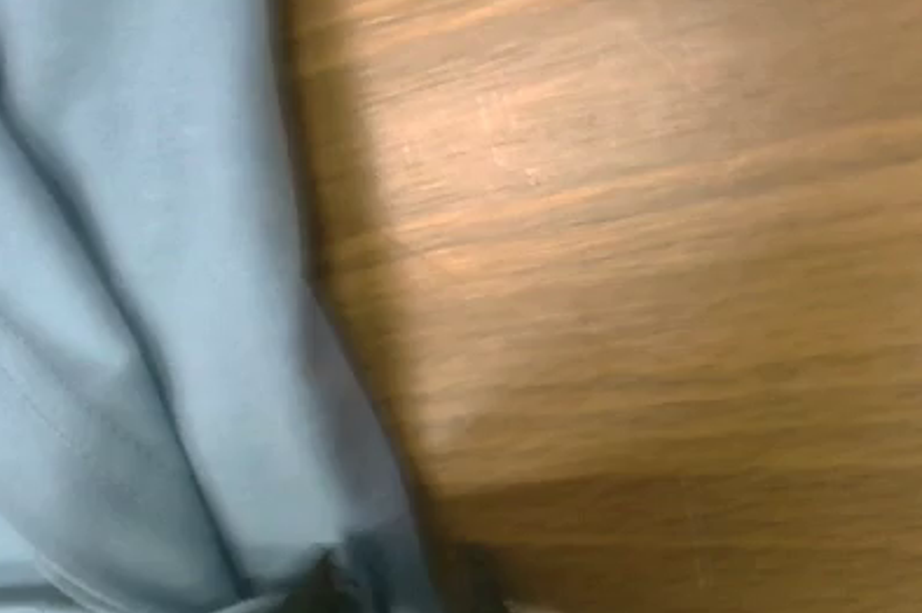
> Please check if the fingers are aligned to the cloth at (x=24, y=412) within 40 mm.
nope
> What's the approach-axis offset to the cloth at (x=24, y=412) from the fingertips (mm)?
About 26 mm along the axis.
